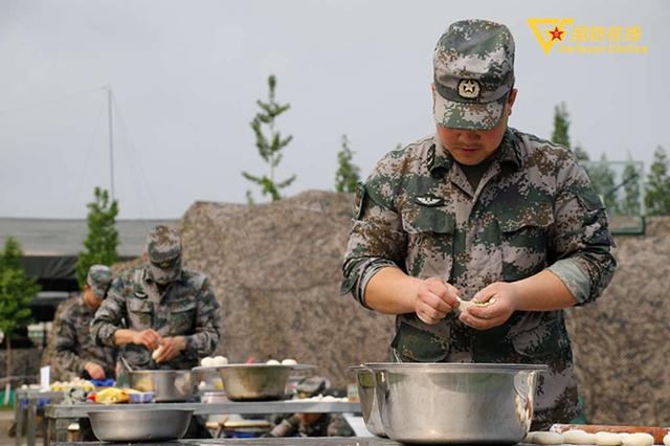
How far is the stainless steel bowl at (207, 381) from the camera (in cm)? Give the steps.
Edge pixels: (191, 370), (223, 389)
True span: about 24.9 cm
Span in pixels = sqrt((223 - 191)^2 + (389 - 370)^2) = 37 px
Focal length: about 1090 px
Distance from the camera = focal length * true span / span in pixels = 1090 * 24.9 / 37 = 733.5 cm
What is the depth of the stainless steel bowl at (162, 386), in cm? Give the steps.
Edge pixels: (129, 386), (195, 386)
True span: about 31.0 cm
Span in pixels = 195 - 129 = 66 px
Distance from the camera = focal length * true span / span in pixels = 1090 * 31.0 / 66 = 512.0 cm
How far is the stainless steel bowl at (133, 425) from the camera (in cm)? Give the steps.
Edge pixels: (90, 425), (189, 425)
True span: about 22.2 cm
Span in pixels = 189 - 90 = 99 px
Distance from the camera = focal length * true span / span in pixels = 1090 * 22.2 / 99 = 244.4 cm
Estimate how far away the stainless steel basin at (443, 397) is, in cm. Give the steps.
Edge pixels: (364, 367), (545, 369)
True span: about 32.3 cm
Span in pixels = sqrt((545 - 364)^2 + (369 - 367)^2) = 181 px
Distance from the camera = focal length * true span / span in pixels = 1090 * 32.3 / 181 = 194.5 cm
